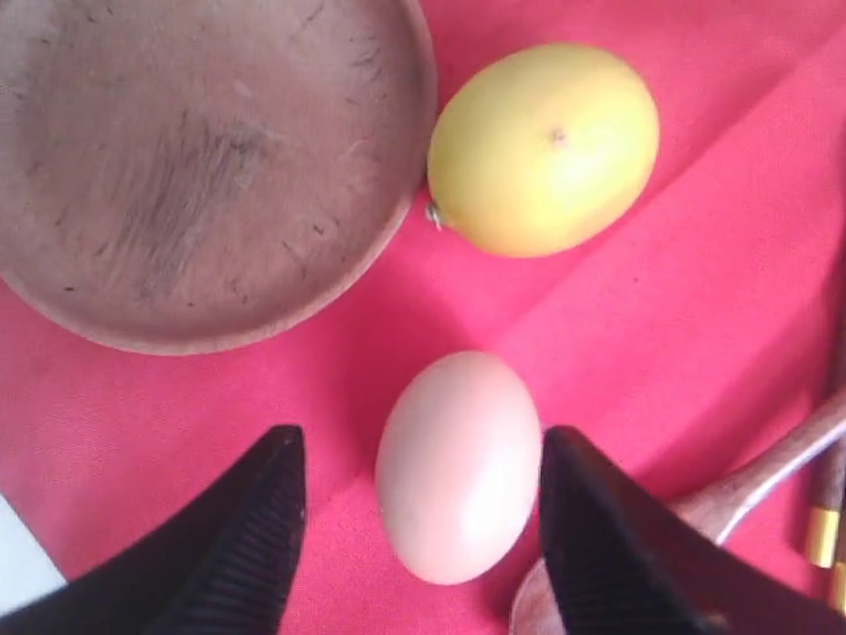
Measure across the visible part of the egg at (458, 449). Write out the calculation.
Physical span ≈ 5.6 cm
Endpoints: (458, 352), (458, 584)
Apparent span = 584 - 352 = 232 px
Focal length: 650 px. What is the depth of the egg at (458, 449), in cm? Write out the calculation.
Depth = focal length · physical span / apparent span = 650 · 5.6 / 232 = 15.7 cm
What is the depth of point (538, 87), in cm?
15.6
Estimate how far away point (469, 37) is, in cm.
20.7
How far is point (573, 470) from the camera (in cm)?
9.9
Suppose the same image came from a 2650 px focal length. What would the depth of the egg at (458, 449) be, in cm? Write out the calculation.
Depth = focal length · physical span / apparent span = 2650 · 5.6 / 232 = 64.0 cm
